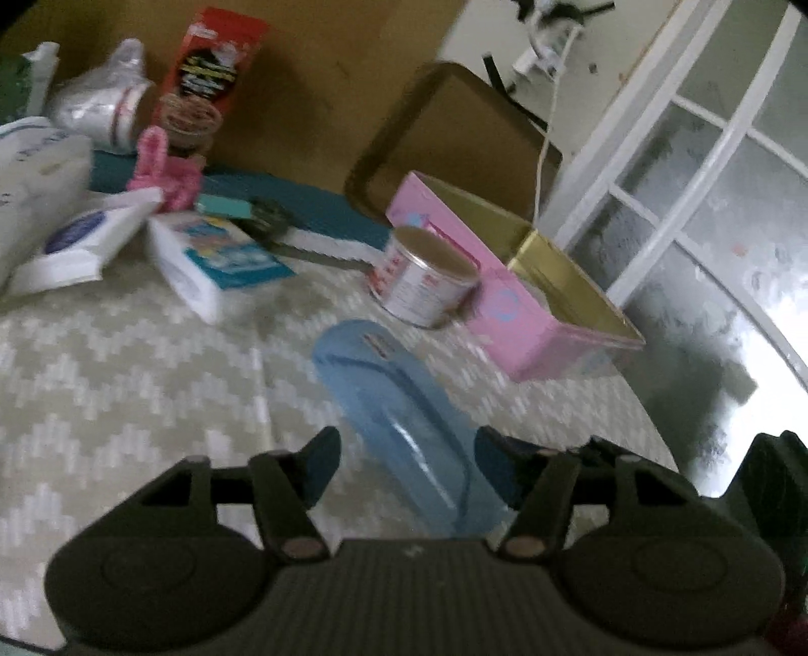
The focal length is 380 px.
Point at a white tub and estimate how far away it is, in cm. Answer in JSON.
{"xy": [423, 279], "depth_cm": 28.9}
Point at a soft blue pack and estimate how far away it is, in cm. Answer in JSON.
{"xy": [399, 419], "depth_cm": 18.3}
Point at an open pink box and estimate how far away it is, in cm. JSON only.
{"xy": [510, 297], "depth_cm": 32.4}
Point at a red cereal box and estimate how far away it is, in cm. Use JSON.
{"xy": [212, 76], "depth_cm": 26.8}
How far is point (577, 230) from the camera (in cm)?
73.3
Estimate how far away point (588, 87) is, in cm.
55.9
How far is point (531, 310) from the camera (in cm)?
30.8
